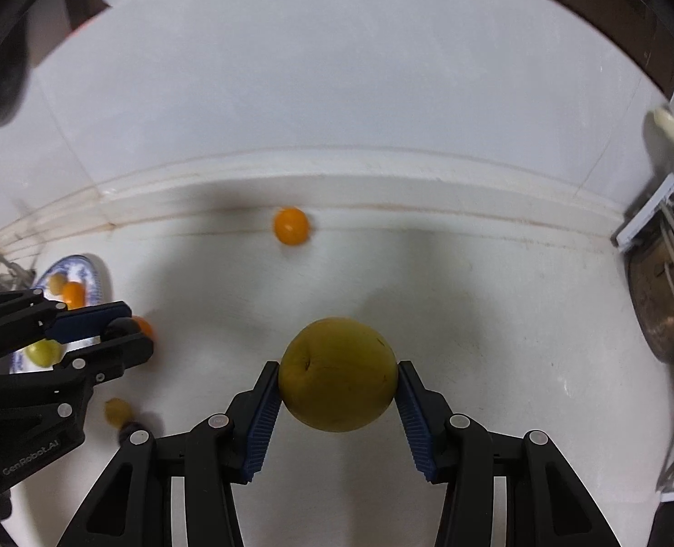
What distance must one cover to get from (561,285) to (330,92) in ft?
0.97

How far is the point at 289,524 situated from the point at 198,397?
0.392 ft

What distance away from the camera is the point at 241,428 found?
0.07 metres

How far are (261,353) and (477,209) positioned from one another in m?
0.25

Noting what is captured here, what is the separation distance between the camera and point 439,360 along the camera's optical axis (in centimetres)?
20.1

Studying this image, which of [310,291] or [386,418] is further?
[310,291]

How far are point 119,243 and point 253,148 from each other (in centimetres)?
20.6

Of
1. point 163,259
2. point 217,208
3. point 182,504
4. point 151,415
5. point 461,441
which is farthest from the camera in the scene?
point 217,208

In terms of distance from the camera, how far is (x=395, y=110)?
19.6 centimetres

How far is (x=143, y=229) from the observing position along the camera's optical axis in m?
0.27

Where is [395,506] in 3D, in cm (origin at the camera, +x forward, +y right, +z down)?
(14.4, 4.2, 16.2)

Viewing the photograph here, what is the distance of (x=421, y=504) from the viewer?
0.14m

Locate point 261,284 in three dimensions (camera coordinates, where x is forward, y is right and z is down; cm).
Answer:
(23.5, -6.5, 0.9)

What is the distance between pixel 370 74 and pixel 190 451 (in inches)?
9.19

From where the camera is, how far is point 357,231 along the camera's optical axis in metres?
0.26

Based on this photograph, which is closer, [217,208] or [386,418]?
[386,418]

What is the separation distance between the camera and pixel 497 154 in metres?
0.22

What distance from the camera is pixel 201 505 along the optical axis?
0.04 m

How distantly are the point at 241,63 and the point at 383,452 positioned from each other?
0.980 ft

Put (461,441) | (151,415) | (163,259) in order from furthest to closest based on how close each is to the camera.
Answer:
(163,259) > (151,415) > (461,441)

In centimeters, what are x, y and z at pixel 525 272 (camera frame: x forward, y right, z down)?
(24.2, 19.3, -0.4)

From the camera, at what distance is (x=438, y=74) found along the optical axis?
162mm

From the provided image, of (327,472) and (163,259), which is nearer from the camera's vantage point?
(327,472)
